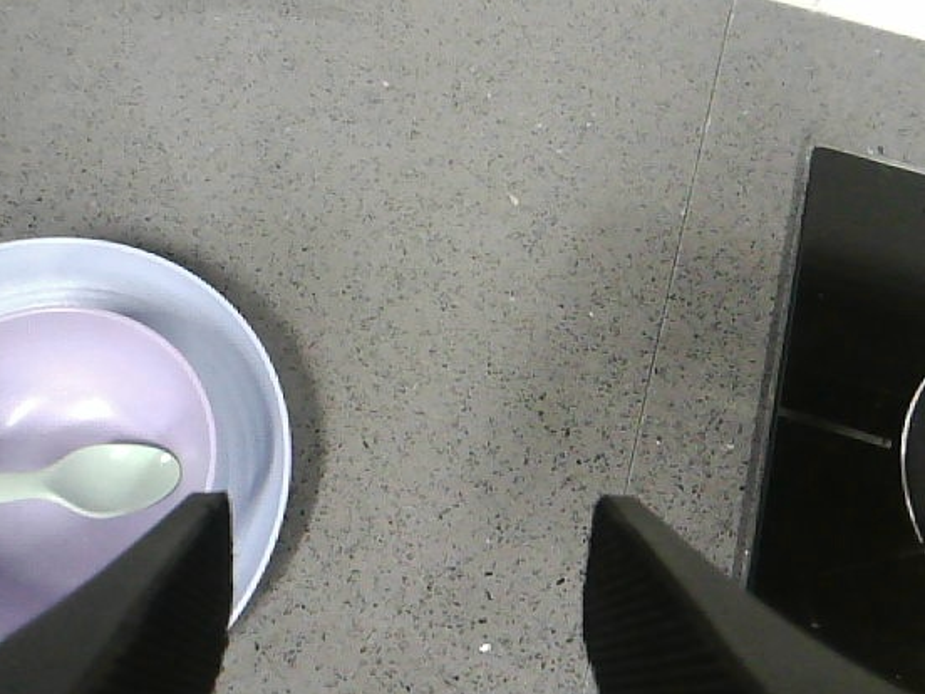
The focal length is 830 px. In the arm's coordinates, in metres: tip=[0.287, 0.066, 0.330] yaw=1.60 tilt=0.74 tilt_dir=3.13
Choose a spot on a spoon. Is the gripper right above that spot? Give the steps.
Spoon: pixel (101, 481)
Going straight down, the gripper lands at: (376, 629)
Gap right in the picture ≈ -0.120 m
Gap up in the picture ≈ 0.059 m
Picture right, in the arm's axes = (cos(yaw), sin(yaw)) = (cos(1.60), sin(1.60)) = (-0.029, 1.000)
Picture up, in the arm's axes = (-sin(yaw), cos(yaw)) = (-1.000, -0.029)
Move = gap right × picture right + gap up × picture up = -0.120 × (-0.029, 1.000) + 0.059 × (-1.000, -0.029) = (-0.056, -0.122) m
Goal = tip + move = (0.287, 0.066) + (-0.056, -0.122) = (0.231, -0.056) m
Distance to move = √((-0.056)² + (-0.122)²) = 0.134 m
Lined up (within 0.02 m)? 0.134 ≥ 0.02, so no
